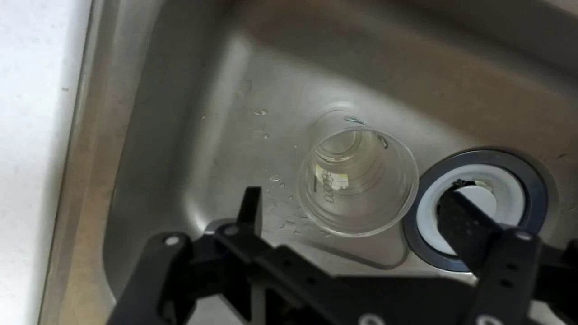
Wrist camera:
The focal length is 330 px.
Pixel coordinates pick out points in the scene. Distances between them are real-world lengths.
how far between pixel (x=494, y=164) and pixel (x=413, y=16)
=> In the real scene, pixel (x=494, y=164) and pixel (x=413, y=16) are separated by 22.1 centimetres, point to point.
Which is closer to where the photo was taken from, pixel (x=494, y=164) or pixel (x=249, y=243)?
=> In this photo, of pixel (x=494, y=164) and pixel (x=249, y=243), the one closer to the camera is pixel (x=249, y=243).
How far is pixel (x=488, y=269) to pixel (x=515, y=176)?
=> The 3D distance between pixel (x=488, y=269) and pixel (x=515, y=176) comes to 41.4 centimetres.
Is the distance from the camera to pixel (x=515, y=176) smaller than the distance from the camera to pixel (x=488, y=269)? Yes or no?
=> No
